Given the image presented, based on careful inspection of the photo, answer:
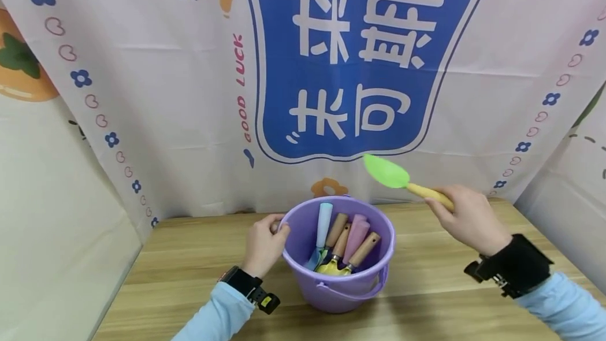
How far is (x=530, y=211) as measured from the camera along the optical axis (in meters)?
0.774

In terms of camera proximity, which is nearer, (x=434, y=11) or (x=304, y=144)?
(x=434, y=11)

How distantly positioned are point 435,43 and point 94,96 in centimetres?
65.2

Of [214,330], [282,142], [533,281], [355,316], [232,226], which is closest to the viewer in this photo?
[533,281]

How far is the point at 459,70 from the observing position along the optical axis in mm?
538

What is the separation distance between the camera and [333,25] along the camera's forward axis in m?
0.466

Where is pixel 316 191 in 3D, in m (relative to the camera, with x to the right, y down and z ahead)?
(0.036, 0.062, 0.735)

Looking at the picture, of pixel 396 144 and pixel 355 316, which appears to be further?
pixel 396 144

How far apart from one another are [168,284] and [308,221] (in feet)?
1.049

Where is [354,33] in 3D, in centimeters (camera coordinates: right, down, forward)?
(9.6, -28.2, 51.6)

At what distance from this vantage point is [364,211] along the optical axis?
0.538m

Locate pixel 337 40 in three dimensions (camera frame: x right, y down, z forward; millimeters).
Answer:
(61, -252, 488)

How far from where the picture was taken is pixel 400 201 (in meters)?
0.806

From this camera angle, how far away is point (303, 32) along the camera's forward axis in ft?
1.555

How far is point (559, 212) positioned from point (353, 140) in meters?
0.622

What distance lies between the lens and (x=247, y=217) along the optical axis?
0.775 metres

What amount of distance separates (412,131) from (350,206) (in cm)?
26.3

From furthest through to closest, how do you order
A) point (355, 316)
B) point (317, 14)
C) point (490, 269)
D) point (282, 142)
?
point (282, 142) > point (355, 316) > point (317, 14) > point (490, 269)

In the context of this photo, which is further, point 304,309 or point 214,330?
point 304,309

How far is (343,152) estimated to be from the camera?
655 mm

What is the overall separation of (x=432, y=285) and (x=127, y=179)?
716 millimetres

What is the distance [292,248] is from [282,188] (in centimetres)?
20.4

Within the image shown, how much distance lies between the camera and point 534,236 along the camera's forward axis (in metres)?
0.653
